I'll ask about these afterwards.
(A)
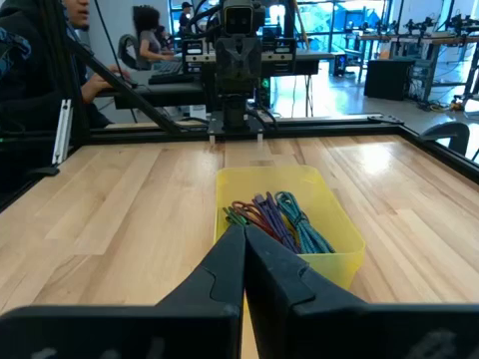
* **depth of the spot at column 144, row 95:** 40.2 inches
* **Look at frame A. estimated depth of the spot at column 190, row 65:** 21.1 inches
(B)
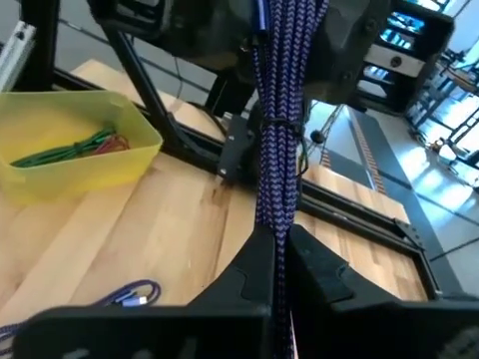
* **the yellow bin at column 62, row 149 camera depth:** 16.6 inches
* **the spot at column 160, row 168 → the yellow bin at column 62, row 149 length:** 5.3 inches
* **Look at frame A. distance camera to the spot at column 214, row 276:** 2.7 inches
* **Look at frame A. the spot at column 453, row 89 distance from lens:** 190.9 inches
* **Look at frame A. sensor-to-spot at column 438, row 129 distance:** 25.6 inches
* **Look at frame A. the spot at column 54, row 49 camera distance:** 25.0 inches
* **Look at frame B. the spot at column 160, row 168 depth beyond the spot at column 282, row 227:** 16.0 inches
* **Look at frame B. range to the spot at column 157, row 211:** 17.3 inches
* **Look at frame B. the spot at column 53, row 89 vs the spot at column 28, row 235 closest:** the spot at column 28, row 235
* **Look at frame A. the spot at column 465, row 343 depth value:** 1.5 inches
